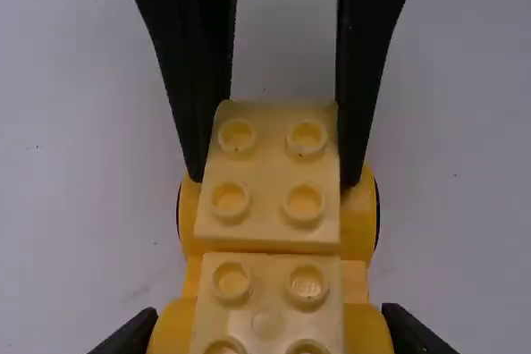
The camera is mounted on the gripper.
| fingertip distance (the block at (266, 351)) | 24 millimetres. |
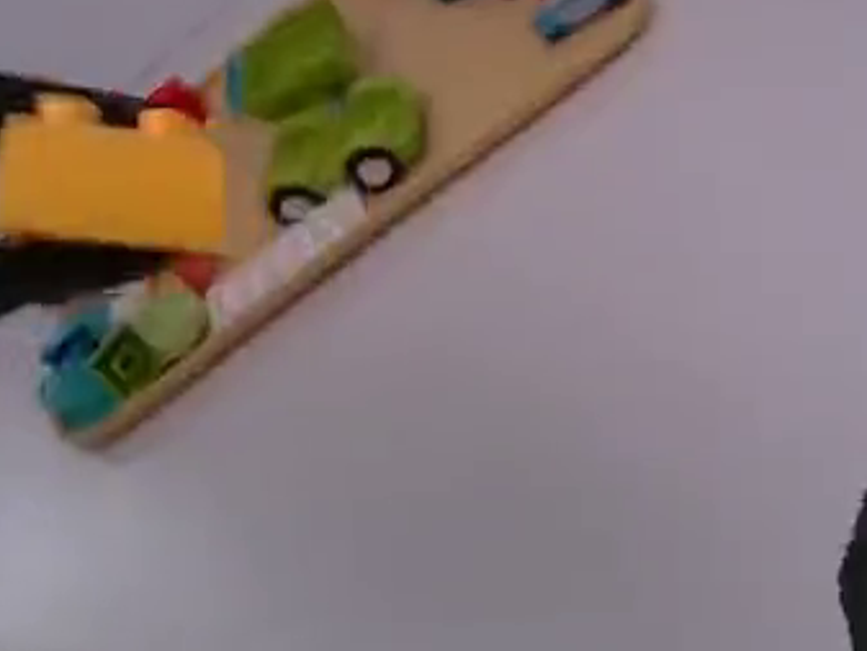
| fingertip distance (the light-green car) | 407 millimetres. |
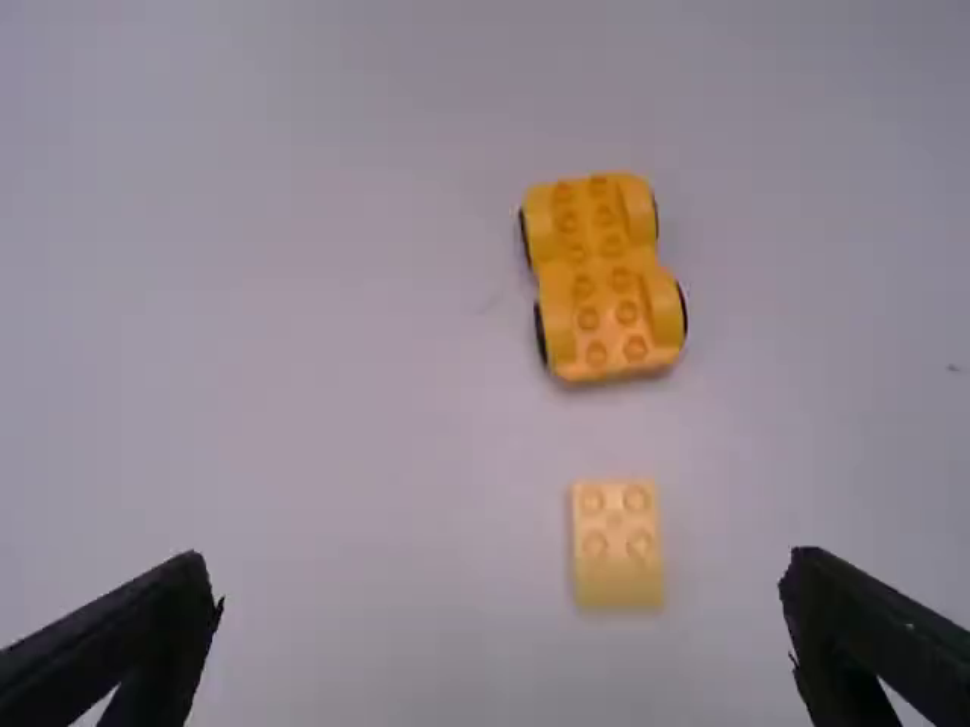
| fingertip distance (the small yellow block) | 142 millimetres. |
